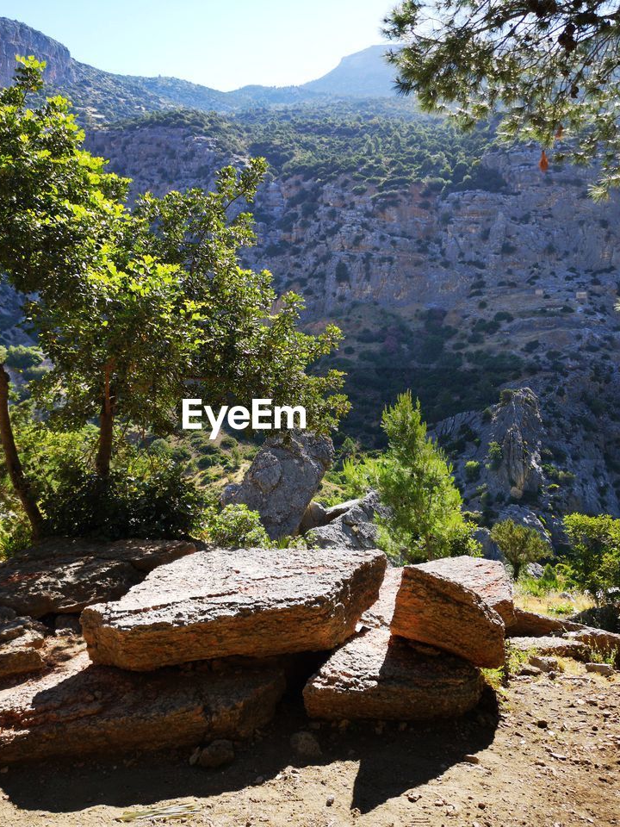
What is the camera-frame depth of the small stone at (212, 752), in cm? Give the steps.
Opposite edges: (190, 756), (234, 756)
True span across the line of sight ~ 30.9 cm
Apparent span = 234 - 190 = 44 px
Focal length ~ 550 px
Distance from the camera = focal length * true span / apparent span = 550 * 30.9 / 44 = 386.2 cm
